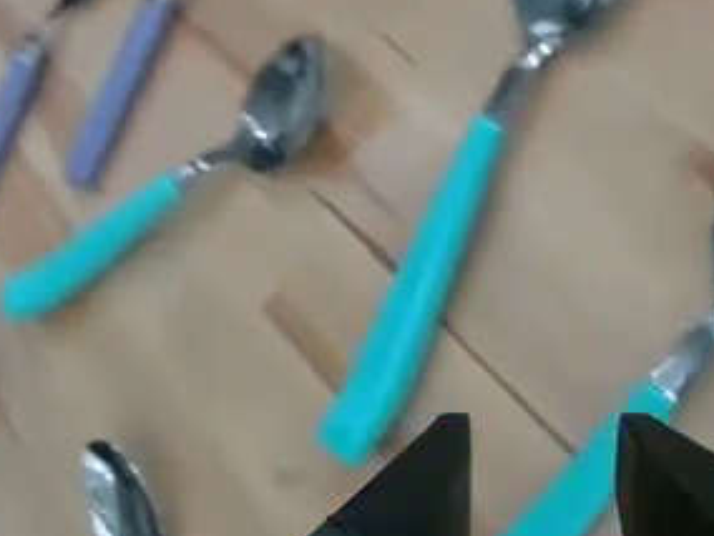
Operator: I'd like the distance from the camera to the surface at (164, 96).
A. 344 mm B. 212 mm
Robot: A. 344 mm
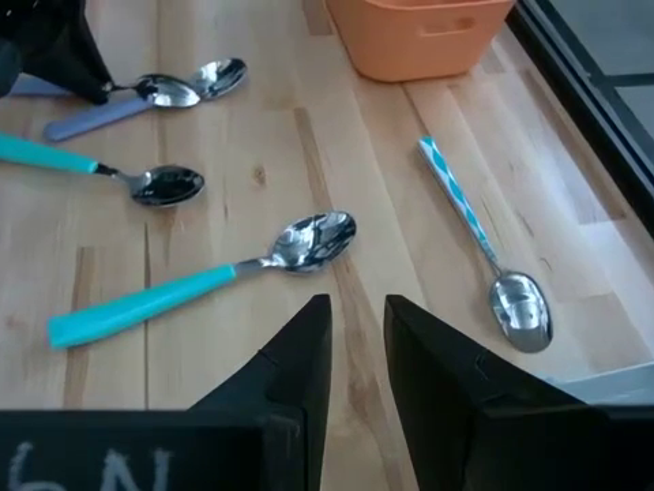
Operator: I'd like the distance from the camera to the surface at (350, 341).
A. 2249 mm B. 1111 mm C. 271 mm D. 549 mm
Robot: C. 271 mm
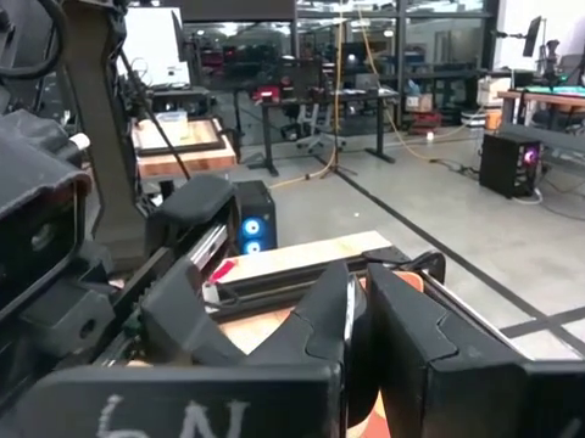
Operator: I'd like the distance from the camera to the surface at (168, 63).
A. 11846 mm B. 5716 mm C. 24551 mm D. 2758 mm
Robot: D. 2758 mm
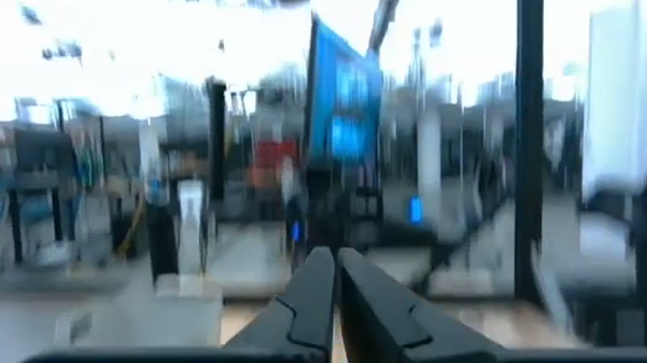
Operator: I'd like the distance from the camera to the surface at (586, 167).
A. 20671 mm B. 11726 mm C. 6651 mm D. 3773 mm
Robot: D. 3773 mm
